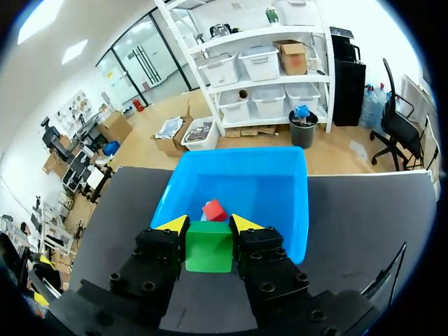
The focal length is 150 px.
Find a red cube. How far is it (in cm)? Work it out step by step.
Pixel: (214, 209)
Edges: (207, 218), (222, 207)
Size in pixels = √((222 - 207)² + (218 - 207)²) = 19 px
Physical size ≈ 3.0 cm
Distance from the camera = focal length · physical size / size in pixels = 150 · 3.0 / 19 = 23.7 cm
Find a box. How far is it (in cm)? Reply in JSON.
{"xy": [276, 192], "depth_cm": 24.2}
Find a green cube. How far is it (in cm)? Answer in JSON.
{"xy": [208, 246], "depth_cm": 8.6}
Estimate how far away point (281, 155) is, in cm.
22.0
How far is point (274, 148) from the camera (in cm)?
21.9
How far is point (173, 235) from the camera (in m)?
0.077
